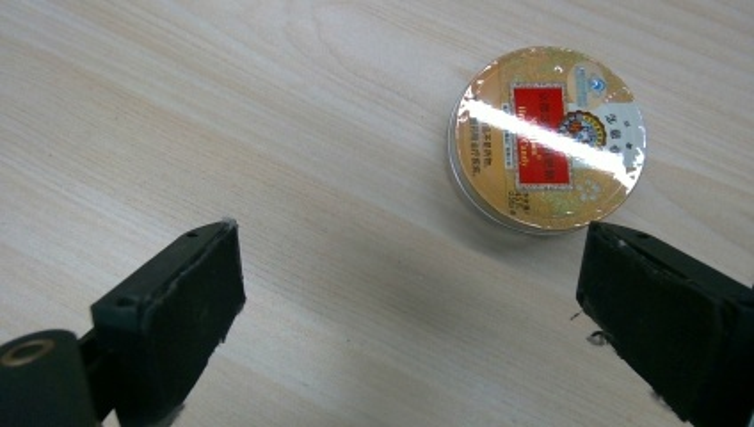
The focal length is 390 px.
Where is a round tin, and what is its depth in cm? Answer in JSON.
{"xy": [548, 134], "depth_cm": 13.8}
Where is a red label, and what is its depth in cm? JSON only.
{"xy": [537, 102], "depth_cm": 14.0}
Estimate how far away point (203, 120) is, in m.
0.168
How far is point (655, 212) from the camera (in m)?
0.161
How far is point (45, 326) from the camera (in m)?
0.158
